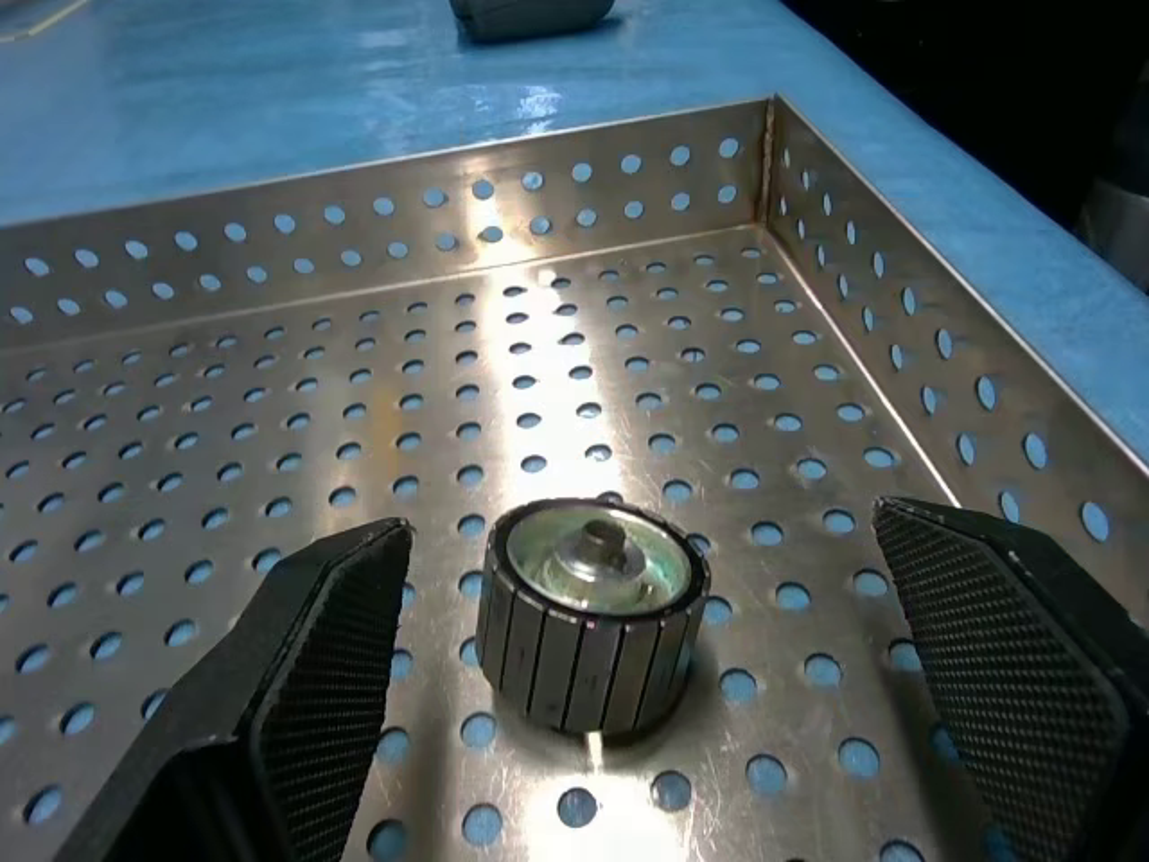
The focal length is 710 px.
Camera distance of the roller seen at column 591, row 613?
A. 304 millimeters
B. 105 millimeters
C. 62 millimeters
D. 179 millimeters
B
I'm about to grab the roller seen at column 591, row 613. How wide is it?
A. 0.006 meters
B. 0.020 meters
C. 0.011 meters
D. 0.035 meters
D
